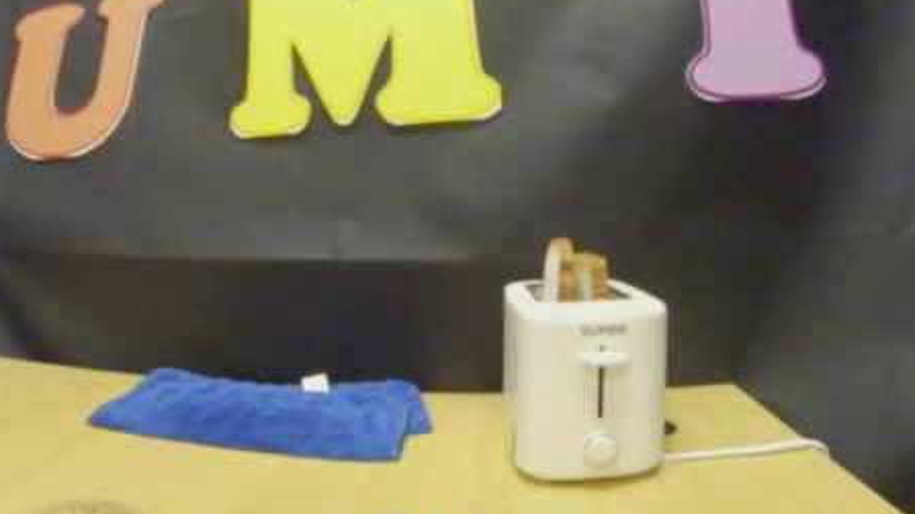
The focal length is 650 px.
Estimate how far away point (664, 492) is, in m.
0.448
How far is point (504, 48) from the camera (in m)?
0.719
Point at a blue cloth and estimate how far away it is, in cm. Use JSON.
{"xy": [351, 422], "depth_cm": 63.1}
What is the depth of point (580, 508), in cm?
43.8
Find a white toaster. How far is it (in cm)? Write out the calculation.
Pixel: (578, 347)
Endpoints: (504, 380), (664, 380)
Span in the image = 664 - 504 = 160 px
Physical span ≈ 12.9 cm
Depth = focal length * physical span / span in the image = 650 * 12.9 / 160 = 52.4 cm
